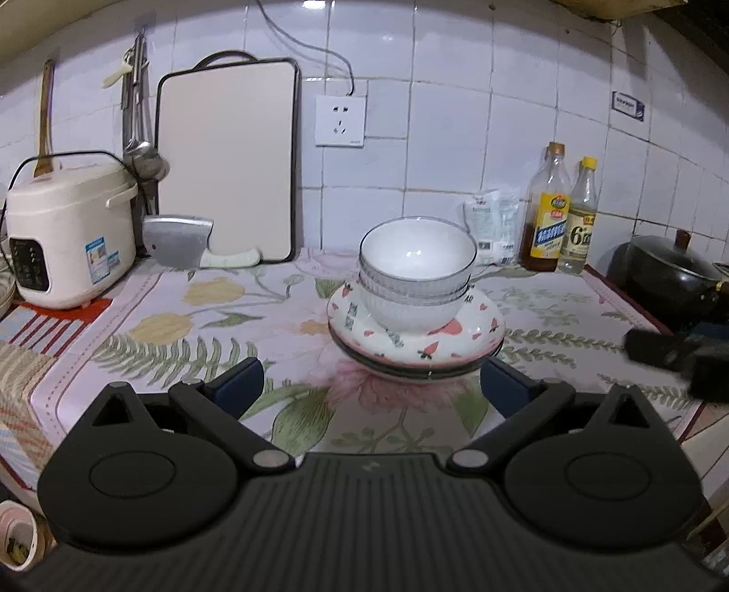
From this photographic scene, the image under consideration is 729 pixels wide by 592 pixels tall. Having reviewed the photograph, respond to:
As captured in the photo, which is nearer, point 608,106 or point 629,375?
point 629,375

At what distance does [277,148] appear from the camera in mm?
534

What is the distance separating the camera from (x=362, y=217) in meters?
0.63

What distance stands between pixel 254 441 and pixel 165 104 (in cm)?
65.5

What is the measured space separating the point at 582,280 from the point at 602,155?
286 mm

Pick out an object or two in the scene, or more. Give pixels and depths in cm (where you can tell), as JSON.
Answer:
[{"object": "upright cutting board", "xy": [225, 159], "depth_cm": 53.2}, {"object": "packet", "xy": [495, 228], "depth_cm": 60.8}, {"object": "cleaver", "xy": [183, 246], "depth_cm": 55.8}, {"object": "rice cooker", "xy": [69, 236]}, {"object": "desk", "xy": [191, 347], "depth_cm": 36.7}]

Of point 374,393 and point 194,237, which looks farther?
point 194,237

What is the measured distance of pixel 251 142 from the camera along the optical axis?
52.7 centimetres

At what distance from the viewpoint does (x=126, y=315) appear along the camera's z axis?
0.41 m

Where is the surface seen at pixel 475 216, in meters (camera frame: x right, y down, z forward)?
(0.199, -0.122, 0.600)

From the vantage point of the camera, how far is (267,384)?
0.33 meters

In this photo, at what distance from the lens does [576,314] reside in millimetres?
478

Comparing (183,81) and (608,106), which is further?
(608,106)

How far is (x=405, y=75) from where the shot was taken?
52.1 cm

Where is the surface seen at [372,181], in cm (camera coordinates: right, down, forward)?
(0.9, -18.4, 60.5)

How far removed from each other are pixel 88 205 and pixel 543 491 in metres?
0.58

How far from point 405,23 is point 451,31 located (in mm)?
85

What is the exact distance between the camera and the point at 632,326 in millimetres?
443
